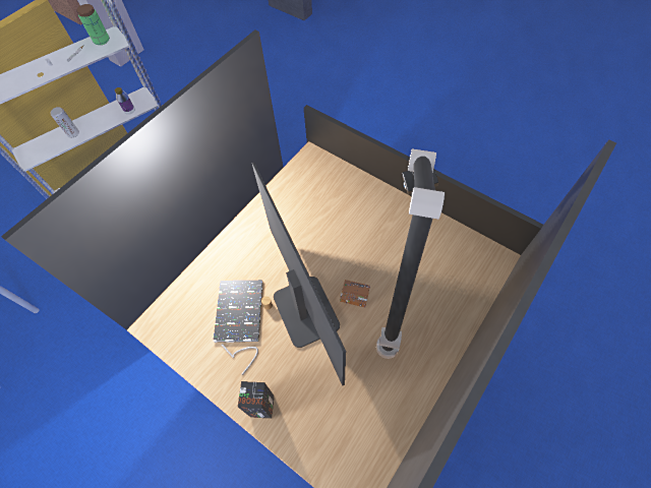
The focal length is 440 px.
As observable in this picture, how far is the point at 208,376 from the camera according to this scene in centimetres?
139.2

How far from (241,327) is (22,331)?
1.398 meters

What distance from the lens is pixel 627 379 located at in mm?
1947

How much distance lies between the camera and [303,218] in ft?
5.494

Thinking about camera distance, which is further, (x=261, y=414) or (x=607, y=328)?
(x=607, y=328)

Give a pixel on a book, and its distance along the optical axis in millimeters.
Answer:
(238, 311), 1482 millimeters

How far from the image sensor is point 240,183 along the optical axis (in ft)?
6.467

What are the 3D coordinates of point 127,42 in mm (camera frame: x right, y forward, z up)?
(-774, 1711, 790)

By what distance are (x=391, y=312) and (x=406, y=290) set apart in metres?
0.131

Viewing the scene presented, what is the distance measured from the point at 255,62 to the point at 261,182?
2.252 feet

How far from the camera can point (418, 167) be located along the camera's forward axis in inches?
39.98

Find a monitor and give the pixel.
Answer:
(283, 300)

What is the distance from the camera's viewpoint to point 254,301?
1.498 m

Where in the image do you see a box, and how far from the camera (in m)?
(255, 400), 1.166 m

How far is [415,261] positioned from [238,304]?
28.45 inches

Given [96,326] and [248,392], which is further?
[96,326]

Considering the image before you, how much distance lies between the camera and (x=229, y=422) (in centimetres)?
191.2

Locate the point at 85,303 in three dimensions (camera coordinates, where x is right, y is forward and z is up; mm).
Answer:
(-1210, 2209, -301)

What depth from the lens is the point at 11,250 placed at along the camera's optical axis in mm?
2375

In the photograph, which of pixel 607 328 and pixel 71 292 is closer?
pixel 607 328
